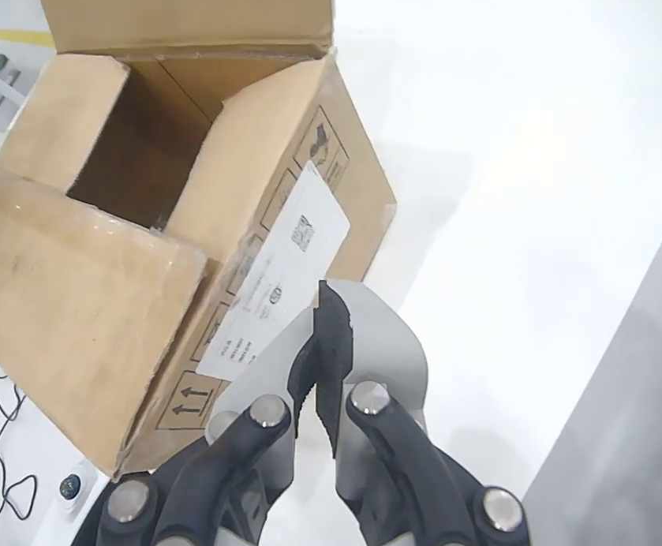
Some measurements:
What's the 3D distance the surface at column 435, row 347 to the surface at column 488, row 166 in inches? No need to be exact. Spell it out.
Six inches

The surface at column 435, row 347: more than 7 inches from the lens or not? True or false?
True

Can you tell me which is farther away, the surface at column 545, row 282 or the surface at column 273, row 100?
The surface at column 545, row 282

